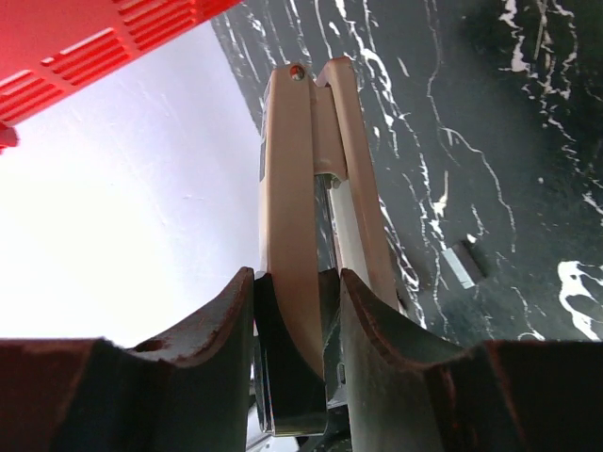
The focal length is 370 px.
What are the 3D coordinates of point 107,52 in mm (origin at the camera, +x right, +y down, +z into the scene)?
(-121, -109, 224)

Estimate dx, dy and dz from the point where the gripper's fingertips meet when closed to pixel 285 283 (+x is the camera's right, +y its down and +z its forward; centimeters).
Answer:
(-0.5, -0.1, -2.1)

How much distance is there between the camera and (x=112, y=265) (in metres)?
0.640

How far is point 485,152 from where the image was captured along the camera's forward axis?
157 millimetres

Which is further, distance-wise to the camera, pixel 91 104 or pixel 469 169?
pixel 91 104

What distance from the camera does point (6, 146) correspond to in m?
0.253

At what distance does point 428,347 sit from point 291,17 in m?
0.278

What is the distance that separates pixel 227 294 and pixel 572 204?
0.123 m

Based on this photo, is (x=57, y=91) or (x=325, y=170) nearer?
(x=325, y=170)

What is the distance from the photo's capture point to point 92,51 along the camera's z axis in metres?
0.215

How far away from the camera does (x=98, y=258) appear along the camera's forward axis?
630mm

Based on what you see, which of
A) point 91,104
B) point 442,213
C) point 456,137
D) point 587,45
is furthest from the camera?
point 91,104

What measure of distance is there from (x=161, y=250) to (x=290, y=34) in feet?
1.567

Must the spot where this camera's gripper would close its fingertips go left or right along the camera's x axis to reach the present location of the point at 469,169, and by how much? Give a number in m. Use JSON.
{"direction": "right", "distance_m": 0.079}

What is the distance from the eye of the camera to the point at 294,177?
139 mm

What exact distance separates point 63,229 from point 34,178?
89 mm

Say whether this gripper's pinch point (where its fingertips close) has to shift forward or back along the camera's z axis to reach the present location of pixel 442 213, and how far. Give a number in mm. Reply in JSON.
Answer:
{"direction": "forward", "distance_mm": 63}

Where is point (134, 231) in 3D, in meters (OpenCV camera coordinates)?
(-0.296, 0.002, 0.636)

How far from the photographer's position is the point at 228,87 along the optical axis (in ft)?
2.012

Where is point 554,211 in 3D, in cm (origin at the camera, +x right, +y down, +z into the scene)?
(9.4, -0.7, 13.8)

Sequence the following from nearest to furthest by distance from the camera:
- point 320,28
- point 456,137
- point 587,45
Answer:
point 587,45
point 456,137
point 320,28

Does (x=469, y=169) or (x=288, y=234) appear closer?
(x=288, y=234)

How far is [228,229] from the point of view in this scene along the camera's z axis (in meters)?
0.679

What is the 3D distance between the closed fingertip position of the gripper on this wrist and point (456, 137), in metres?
0.098

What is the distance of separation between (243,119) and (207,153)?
0.085 meters

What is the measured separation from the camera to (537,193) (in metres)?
0.142

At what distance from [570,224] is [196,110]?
0.586 m
